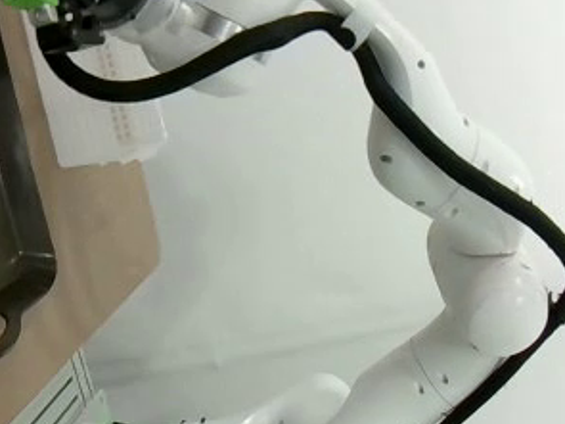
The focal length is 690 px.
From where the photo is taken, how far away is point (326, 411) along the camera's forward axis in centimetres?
91.0

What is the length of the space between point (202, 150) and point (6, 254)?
47.14 inches

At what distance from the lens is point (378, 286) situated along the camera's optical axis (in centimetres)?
182.8

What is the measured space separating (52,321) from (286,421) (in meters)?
0.410

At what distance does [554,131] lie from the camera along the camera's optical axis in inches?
65.46

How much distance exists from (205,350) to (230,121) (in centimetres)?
63.4

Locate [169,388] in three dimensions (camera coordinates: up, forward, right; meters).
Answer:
(-0.501, 1.909, -0.314)

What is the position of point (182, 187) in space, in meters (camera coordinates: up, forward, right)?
(0.065, 1.778, -0.255)

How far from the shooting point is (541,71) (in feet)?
5.345

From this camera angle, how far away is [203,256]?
5.995 feet

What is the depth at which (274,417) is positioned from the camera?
0.943m

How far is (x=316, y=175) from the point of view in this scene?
1762mm

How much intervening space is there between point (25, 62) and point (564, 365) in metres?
1.640

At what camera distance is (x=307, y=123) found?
1725mm

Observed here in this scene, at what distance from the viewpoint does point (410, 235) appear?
1.783 meters

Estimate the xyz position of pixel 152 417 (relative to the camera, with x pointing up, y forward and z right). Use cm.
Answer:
(-59.1, 191.5, -36.7)

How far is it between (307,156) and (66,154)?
107.9cm
